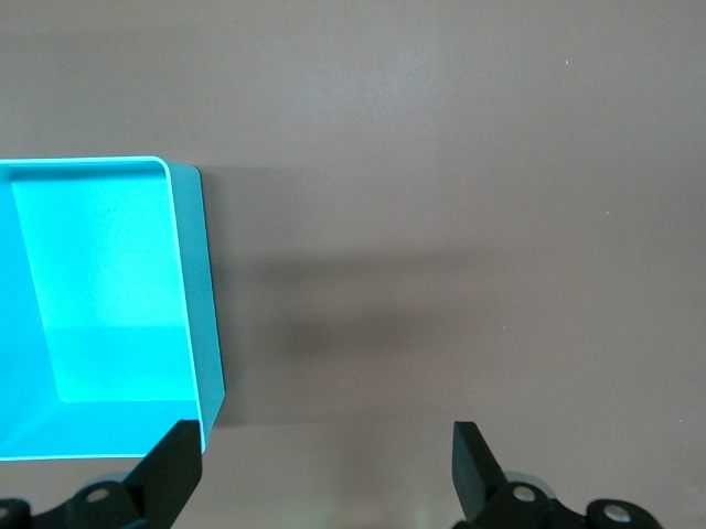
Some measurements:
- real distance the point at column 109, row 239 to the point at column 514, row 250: 19.1 inches
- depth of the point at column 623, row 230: 19.9 inches
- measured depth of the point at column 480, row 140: 18.9 inches
